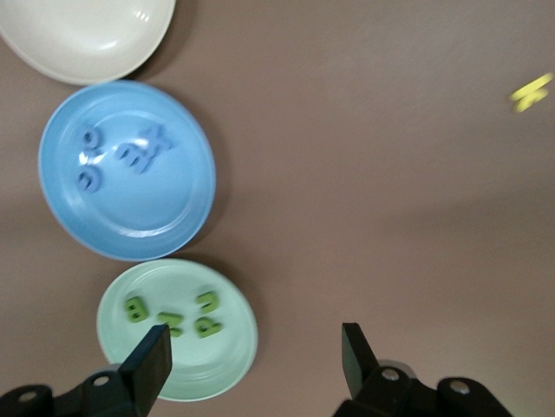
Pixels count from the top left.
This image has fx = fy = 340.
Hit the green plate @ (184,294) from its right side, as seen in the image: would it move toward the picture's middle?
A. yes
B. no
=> B. no
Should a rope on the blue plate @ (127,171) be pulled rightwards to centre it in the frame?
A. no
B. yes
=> B. yes
